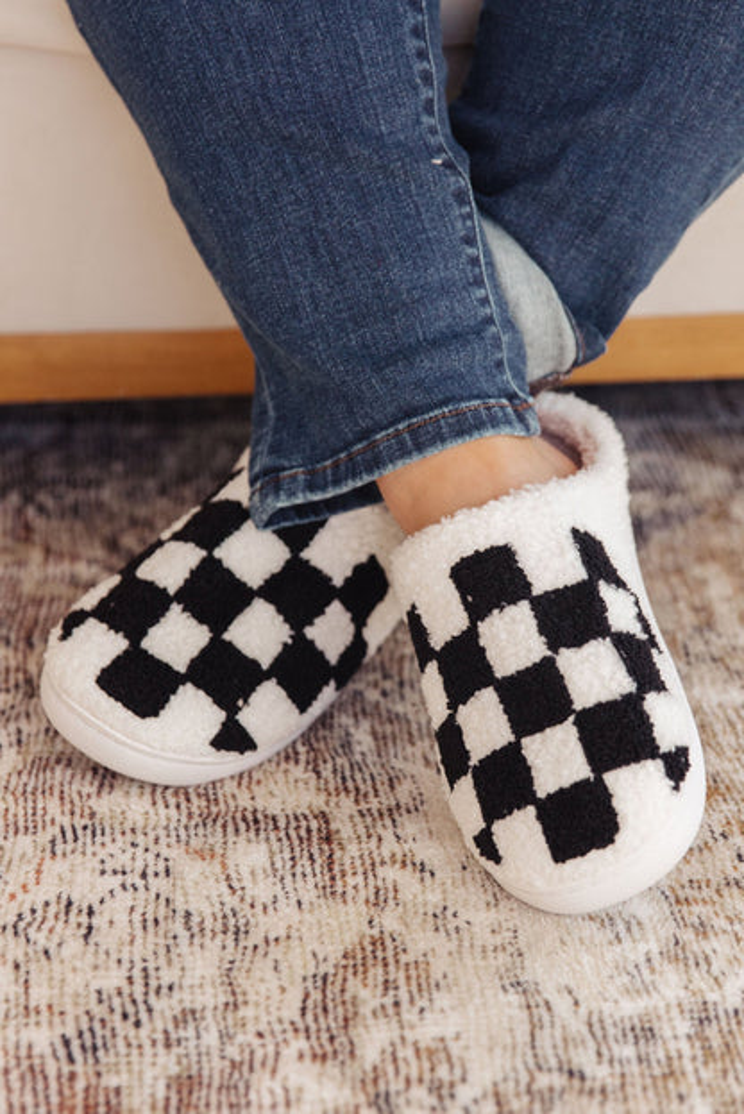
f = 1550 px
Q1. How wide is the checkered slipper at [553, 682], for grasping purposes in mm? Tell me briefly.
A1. Around 96 millimeters across.

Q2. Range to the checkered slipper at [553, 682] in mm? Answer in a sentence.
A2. The camera is 596 millimeters from the checkered slipper at [553, 682].

